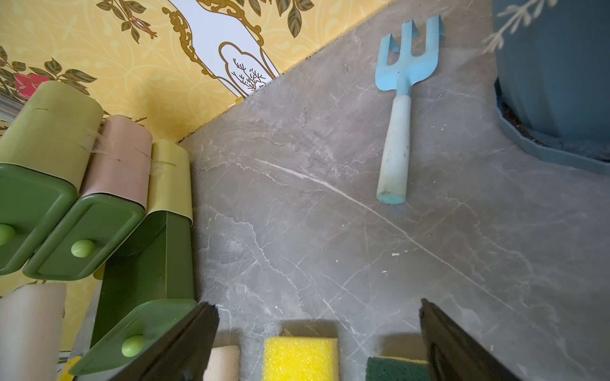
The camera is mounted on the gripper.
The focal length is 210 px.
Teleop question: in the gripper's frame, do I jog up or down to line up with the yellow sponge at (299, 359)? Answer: Go down.
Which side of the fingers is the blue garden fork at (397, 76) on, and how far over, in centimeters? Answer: 9.0 centimeters to the right, approximately.
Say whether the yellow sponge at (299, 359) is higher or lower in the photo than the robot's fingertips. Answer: The yellow sponge at (299, 359) is lower in the photo.
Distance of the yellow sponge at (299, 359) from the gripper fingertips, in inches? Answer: 4.9 inches, roughly.
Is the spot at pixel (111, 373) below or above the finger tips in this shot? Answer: In the shot, the spot at pixel (111, 373) is below the finger tips.
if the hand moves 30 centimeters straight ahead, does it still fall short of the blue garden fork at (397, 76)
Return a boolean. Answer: false
